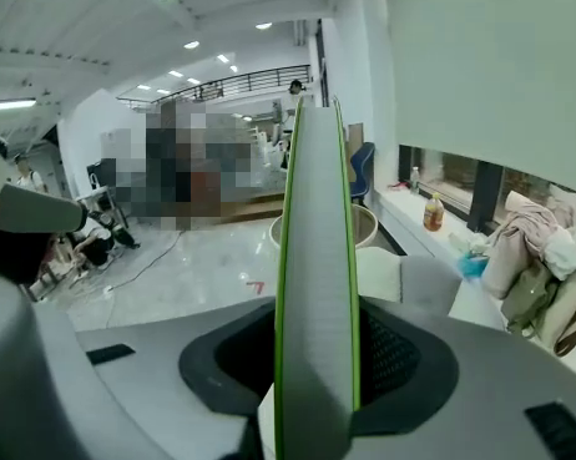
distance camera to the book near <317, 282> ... 3 in
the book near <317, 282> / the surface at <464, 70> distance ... 46 in
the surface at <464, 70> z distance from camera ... 18 in
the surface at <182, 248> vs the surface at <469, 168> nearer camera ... the surface at <469, 168>
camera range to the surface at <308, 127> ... 4 in
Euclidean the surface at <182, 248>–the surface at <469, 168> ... 112 in
